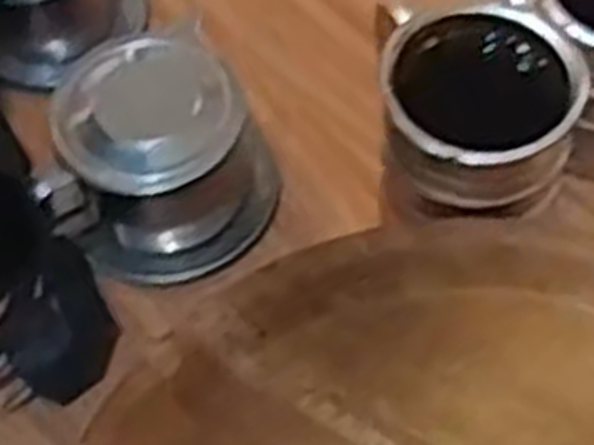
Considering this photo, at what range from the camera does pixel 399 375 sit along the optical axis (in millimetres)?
440

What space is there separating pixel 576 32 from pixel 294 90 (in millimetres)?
145

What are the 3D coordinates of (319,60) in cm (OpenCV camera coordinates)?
(1.1, -7.3, 57.5)

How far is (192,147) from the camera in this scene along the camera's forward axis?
0.490 m

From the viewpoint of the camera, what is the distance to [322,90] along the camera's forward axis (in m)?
0.567

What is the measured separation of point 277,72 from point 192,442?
0.673 ft

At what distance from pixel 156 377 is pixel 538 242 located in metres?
0.148

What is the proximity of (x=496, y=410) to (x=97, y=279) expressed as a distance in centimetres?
17.8

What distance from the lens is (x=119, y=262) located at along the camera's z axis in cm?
52.6

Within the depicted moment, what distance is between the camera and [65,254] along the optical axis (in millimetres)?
508

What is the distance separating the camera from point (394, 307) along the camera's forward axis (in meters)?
0.448

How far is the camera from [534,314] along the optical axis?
1.500 ft

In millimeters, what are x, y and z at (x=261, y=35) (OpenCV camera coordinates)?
(-16, -85, 585)

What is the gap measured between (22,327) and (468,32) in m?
0.200

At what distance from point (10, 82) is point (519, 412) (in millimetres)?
278

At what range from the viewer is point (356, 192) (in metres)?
0.539

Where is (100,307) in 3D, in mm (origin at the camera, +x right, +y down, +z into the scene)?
(-78, 34, 513)

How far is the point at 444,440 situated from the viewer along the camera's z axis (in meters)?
0.431
